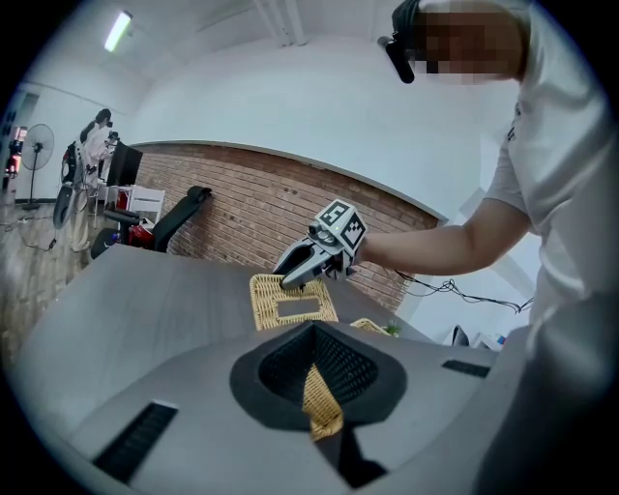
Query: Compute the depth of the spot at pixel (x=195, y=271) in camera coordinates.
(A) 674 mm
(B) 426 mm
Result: (B)
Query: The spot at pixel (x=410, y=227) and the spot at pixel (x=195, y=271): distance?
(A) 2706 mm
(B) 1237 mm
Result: (B)
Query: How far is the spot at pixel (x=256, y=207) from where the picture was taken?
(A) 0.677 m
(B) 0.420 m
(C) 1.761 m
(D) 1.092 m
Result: (D)
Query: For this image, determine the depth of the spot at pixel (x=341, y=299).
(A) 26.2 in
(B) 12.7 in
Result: (A)
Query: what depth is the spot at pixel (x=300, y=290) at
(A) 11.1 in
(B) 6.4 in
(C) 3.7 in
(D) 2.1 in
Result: (A)
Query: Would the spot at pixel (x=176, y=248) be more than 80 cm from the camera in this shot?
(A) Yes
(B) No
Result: (A)
